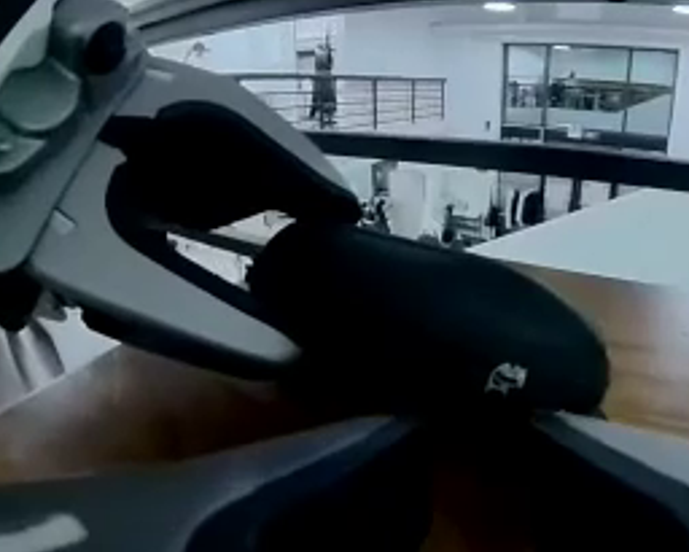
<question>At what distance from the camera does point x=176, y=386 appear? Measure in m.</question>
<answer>0.190 m</answer>
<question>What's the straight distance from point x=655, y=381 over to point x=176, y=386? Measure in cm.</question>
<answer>21.1 cm</answer>
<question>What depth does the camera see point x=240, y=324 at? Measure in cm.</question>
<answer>13.4 cm</answer>
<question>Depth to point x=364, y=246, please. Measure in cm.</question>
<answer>14.6 cm</answer>
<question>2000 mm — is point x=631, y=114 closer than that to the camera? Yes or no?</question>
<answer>no</answer>
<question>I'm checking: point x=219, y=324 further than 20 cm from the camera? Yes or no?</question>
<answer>no</answer>
